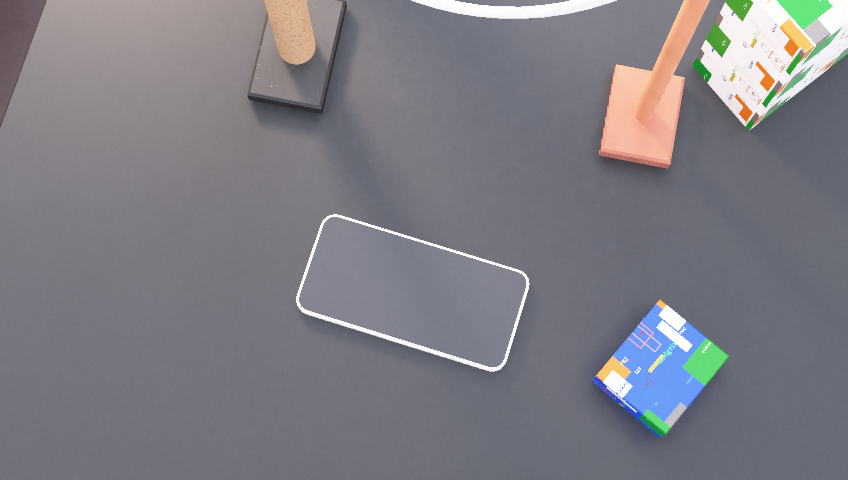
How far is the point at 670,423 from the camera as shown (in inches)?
39.49

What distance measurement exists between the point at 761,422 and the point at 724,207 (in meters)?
0.16

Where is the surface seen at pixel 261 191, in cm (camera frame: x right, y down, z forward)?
(-11.9, -3.6, 107.0)

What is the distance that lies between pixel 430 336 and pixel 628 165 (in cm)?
19.5

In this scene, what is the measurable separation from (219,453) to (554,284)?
0.27 meters

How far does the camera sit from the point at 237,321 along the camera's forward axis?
104.9 cm

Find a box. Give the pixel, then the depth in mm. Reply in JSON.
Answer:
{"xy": [660, 369], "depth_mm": 1011}

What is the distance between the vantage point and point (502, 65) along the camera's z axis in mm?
1092

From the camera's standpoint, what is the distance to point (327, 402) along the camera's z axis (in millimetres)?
1036

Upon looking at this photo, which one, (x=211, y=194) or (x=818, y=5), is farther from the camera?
(x=211, y=194)

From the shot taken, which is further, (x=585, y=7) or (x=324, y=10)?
(x=324, y=10)

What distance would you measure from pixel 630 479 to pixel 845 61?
0.35 meters

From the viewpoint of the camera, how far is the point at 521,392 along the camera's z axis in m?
1.04

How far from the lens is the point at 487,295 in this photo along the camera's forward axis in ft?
3.43

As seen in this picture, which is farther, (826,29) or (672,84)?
(672,84)

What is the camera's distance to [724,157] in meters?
1.08

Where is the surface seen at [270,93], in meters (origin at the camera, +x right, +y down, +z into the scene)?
(-0.113, -0.108, 1.071)

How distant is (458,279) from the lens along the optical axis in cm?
104.7
